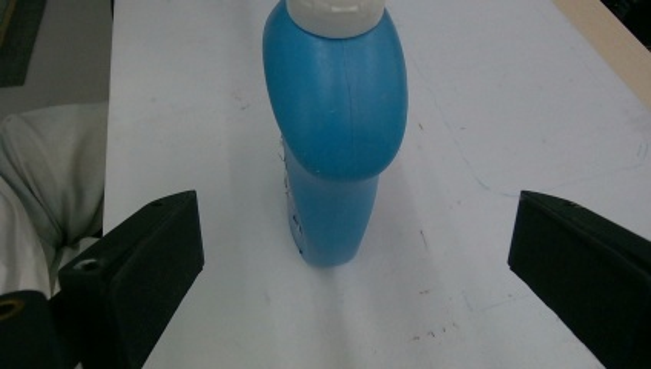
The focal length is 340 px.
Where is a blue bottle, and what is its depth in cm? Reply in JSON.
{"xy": [338, 129], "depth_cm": 11.1}
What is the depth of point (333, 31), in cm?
10.2
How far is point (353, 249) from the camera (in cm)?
22.0
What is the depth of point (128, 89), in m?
0.316
